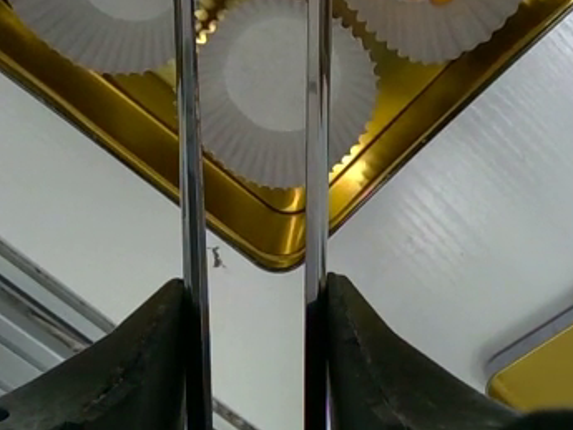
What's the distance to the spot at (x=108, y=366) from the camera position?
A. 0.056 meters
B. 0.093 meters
B
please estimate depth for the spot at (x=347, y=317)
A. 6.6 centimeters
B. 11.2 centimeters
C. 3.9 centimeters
B
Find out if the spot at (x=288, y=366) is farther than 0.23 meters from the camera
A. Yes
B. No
A
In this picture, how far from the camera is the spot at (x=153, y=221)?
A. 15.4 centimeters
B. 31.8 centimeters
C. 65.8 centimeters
B
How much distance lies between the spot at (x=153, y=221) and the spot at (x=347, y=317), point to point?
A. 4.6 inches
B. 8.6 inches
B
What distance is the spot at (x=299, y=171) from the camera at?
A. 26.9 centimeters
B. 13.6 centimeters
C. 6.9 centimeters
A
